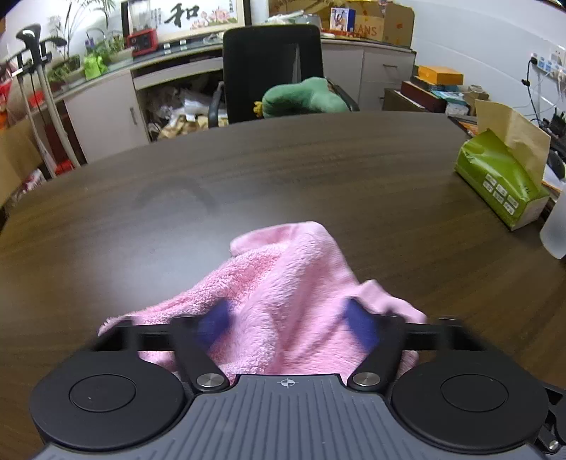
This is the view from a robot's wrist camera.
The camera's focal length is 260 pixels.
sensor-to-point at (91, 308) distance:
18.5 cm
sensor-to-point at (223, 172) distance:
31.6 cm
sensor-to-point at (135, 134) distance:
116.2 cm
